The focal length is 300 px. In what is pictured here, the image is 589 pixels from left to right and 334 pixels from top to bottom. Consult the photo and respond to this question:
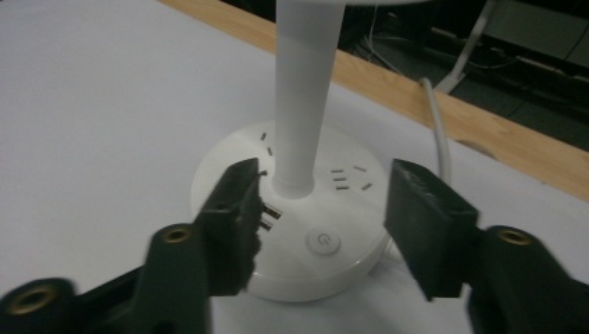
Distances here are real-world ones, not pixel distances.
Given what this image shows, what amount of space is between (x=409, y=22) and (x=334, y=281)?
2.103 metres

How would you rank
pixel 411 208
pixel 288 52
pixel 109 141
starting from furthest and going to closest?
pixel 109 141, pixel 288 52, pixel 411 208

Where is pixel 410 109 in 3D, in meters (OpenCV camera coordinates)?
(0.122, -0.060, 0.317)

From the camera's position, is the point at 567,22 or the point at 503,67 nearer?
the point at 567,22

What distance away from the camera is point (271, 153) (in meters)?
0.188

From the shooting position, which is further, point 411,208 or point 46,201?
point 46,201

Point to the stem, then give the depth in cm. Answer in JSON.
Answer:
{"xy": [303, 105], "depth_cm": 12.3}

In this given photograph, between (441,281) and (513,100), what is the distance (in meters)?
1.963

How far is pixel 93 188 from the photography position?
0.198m

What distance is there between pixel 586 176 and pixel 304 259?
0.946 feet

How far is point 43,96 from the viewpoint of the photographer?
0.257 metres

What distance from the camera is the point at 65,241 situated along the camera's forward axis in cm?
17.2

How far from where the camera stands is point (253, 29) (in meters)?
0.408

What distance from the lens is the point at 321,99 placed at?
0.124 metres

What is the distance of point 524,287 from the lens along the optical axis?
0.053 meters

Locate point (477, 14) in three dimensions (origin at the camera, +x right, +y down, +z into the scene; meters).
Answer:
(1.045, -0.867, 1.709)

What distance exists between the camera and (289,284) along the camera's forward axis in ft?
0.455
